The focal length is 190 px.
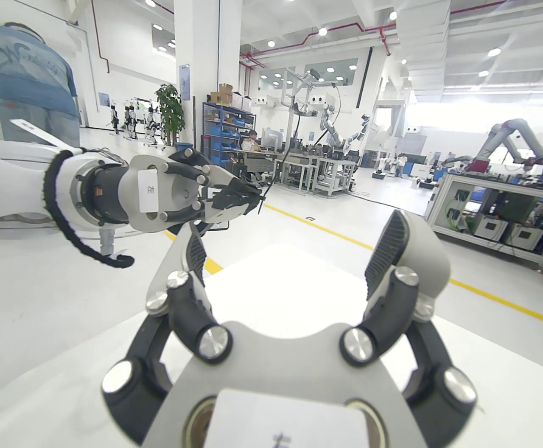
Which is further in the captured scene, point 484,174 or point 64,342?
point 484,174

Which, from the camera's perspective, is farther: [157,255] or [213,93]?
[213,93]

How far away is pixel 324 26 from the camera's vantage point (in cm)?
495.6

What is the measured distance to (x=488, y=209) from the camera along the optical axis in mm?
2349

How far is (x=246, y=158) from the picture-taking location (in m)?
3.981

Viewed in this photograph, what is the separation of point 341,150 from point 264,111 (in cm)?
306.2

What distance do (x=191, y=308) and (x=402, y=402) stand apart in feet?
0.223

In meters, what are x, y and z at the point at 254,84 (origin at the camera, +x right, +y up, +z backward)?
(-1.148, 4.329, -6.541)

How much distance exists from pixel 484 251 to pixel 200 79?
224.37 inches

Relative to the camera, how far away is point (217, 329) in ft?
0.196

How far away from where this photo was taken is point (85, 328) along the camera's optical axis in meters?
0.932

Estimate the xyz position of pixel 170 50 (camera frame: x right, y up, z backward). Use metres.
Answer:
(-3.455, 4.681, -5.587)

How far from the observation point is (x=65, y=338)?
876 mm

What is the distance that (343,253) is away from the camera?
2023 mm

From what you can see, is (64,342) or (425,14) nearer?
(64,342)

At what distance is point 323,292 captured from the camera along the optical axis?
47.2 centimetres

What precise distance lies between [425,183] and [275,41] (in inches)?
244.69

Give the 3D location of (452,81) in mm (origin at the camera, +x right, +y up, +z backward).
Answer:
(4458, 3479, -5142)

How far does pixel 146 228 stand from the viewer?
0.176 meters

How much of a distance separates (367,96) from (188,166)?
6458mm

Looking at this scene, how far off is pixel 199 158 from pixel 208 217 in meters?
0.057

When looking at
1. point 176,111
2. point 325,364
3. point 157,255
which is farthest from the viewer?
point 176,111

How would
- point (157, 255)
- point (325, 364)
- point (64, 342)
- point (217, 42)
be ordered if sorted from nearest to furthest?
point (325, 364), point (64, 342), point (157, 255), point (217, 42)
